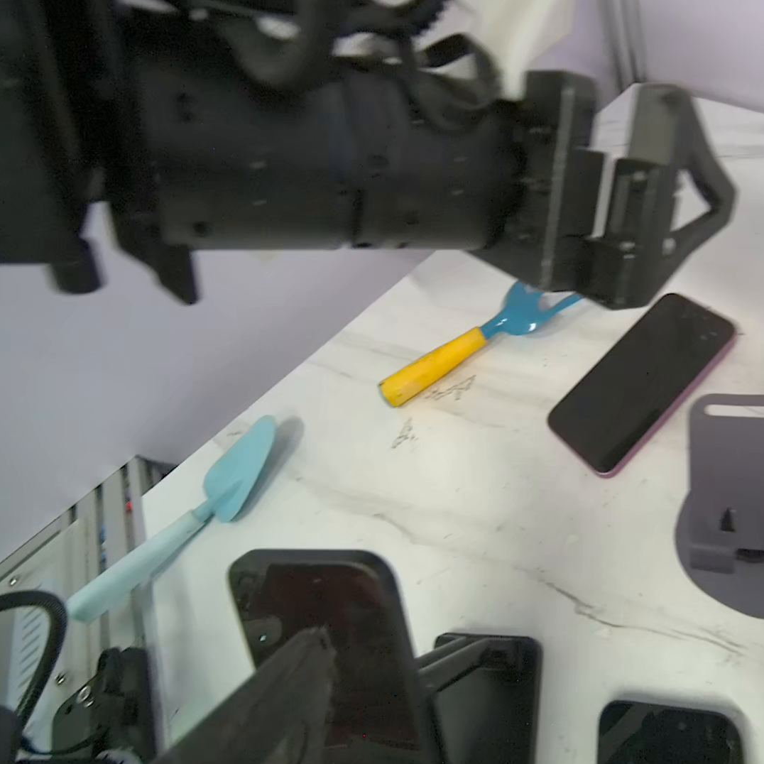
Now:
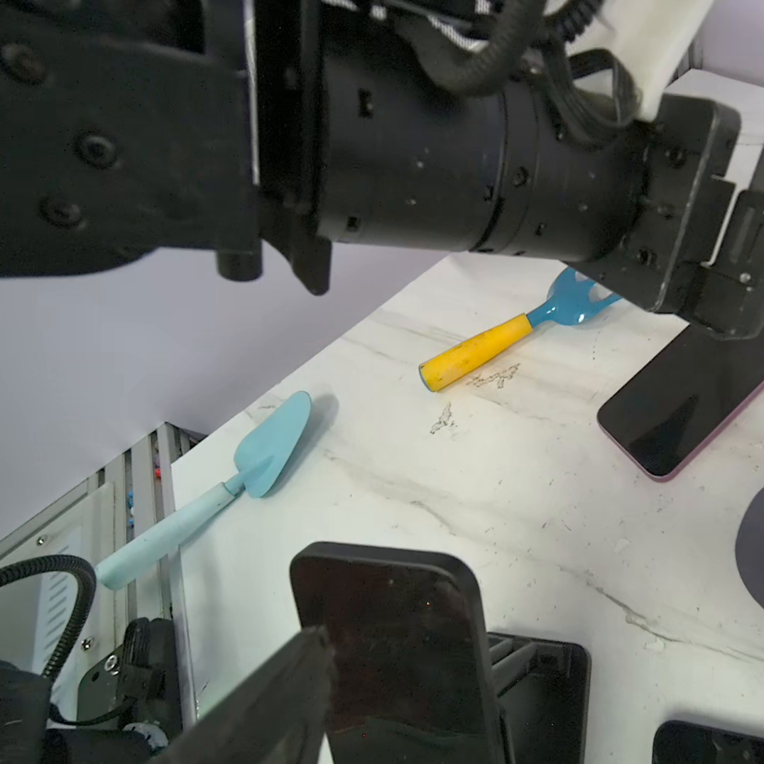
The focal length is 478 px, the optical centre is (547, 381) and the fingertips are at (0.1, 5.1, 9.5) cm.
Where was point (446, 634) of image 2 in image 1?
[369, 630]
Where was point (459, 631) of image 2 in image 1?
[379, 624]
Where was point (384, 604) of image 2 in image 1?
[312, 604]
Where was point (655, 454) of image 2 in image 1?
[599, 451]
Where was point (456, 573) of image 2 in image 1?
[373, 566]
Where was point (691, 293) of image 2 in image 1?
[581, 268]
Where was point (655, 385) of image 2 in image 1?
[599, 386]
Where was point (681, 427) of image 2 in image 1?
[623, 424]
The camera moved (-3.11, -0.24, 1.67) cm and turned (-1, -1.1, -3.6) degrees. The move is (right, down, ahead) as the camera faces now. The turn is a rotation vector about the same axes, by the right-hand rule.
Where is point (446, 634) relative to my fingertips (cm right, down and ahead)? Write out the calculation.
Same point in image 1: (369, 630)
Lens distortion: small
With the camera's turn undone = (369, 630) rotated by (1, 1.1, 3.6) degrees = (366, 607)
Parallax in x = 366 - 446 = -80 px
Pixels from centre = 366 - 547 = -181 px
Depth = (focal length * move right - pixels from centre * move ahead) / parallax = (478 * (-3.11) - (-181) * 1.67) / (-80) = (-1486.58 - (-302.27)) / (-80) = -1184.31 / (-80) = 14.8 cm
Right of the camera ~ -3.1 cm
Down from the camera ~ 7.4 cm
Offset = (right, down, depth) - fingertips = (-3.1, 7.4, 14.8) - (0.1, 5.1, 9.5) = (-3.2, 2.3, 5.3) cm
Between the fingers? no
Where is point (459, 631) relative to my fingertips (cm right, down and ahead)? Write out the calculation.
Same point in image 1: (379, 624)
Lens distortion: small
With the camera's turn undone = (379, 624) rotated by (1, 1.1, 3.6) degrees = (376, 601)
Parallax in x = 376 - 459 = -83 px
Pixels from centre = 376 - 547 = -171 px
Depth = (focal length * move right - pixels from centre * move ahead) / parallax = (478 * (-3.11) - (-171) * 1.67) / (-83) = (-1486.58 - (-285.57)) / (-83) = -1201.01 / (-83) = 14.5 cm
Right of the camera ~ -2.7 cm
Down from the camera ~ 7.1 cm
Offset = (right, down, depth) - fingertips = (-2.7, 7.1, 14.5) - (0.1, 5.1, 9.5) = (-2.8, 2.0, 5.0) cm
Between the fingers? no
